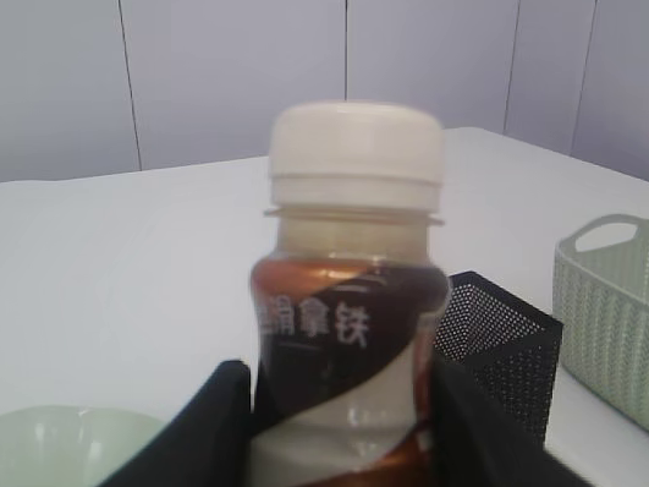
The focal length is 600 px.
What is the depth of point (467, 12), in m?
1.095
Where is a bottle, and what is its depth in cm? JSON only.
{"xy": [350, 291], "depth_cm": 9.1}
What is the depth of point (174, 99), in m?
0.933
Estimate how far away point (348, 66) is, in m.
1.035
